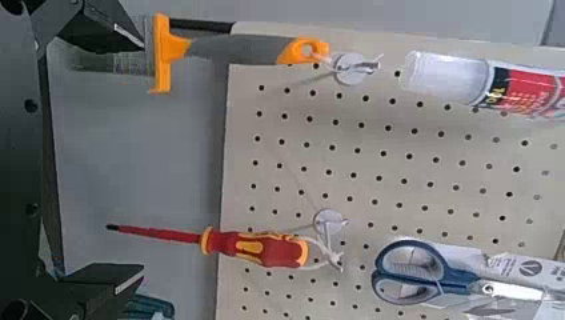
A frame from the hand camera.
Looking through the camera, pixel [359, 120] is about 342 mm away.
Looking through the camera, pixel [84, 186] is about 413 mm away.
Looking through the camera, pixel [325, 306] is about 382 mm away.
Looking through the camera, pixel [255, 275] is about 383 mm away.
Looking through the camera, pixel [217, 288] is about 392 mm away.
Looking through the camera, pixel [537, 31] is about 310 mm away.
